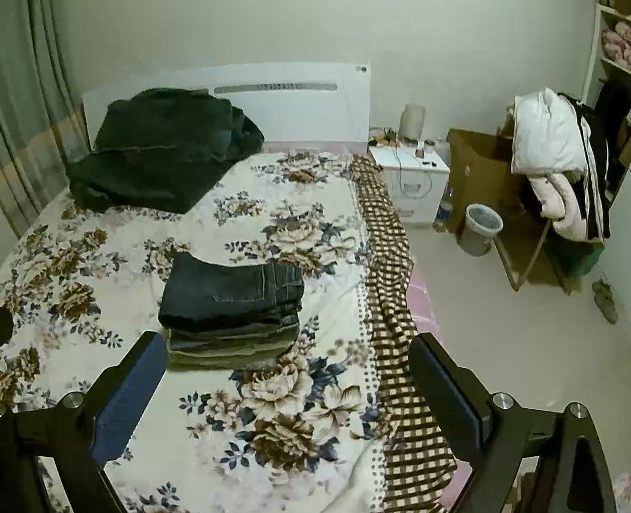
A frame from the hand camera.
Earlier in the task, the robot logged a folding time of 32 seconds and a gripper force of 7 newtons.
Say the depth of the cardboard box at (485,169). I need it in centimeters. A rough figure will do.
159 centimeters

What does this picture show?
Two gripper arms reach over a bed with a floral cover, where folded clothes are stacked near a heap of dark fabric, with a nightstand and a chair piled with clothes to the right.

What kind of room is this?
It is a bedroom.

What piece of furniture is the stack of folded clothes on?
The bed

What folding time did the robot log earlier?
The robot logged a folding time of 32 seconds.

